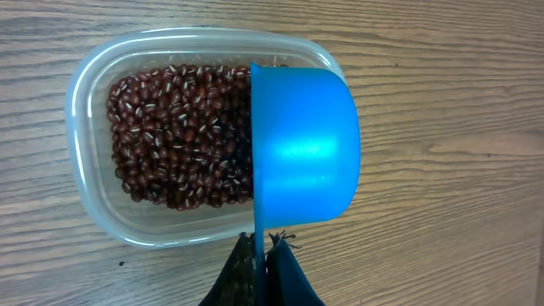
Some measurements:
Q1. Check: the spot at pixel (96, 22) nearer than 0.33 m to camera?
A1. Yes.

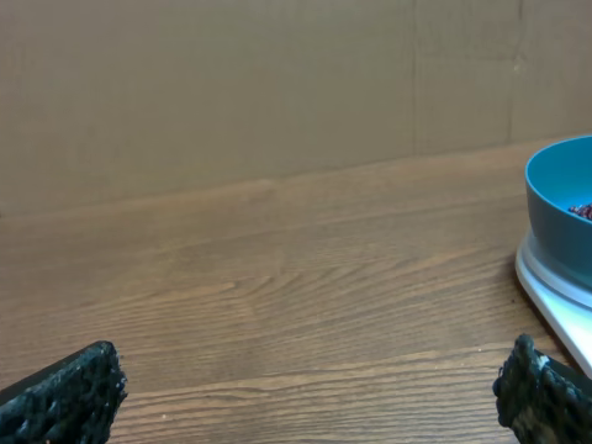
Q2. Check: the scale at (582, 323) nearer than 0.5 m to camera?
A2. Yes.

